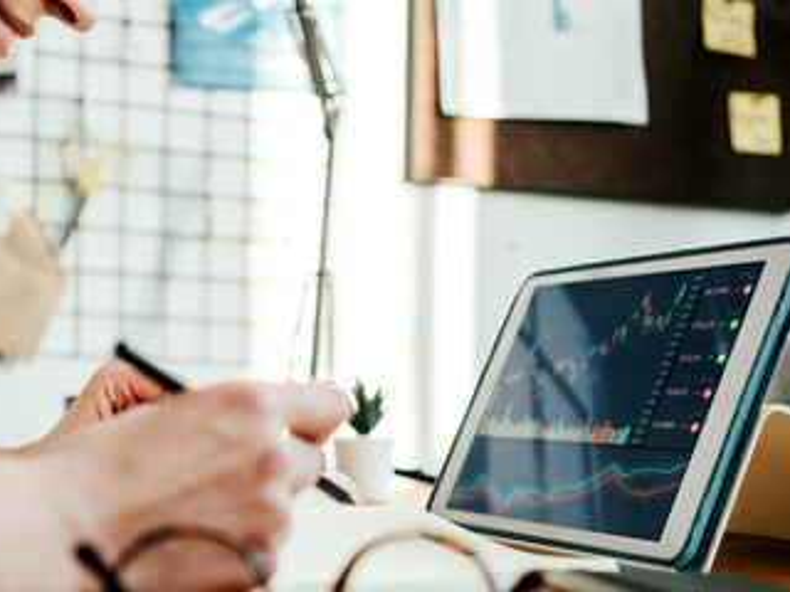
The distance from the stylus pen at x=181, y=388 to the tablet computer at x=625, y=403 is 12.5 inches.
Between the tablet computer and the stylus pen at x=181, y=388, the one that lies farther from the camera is the tablet computer.
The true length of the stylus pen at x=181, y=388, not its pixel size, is 5.2 inches.
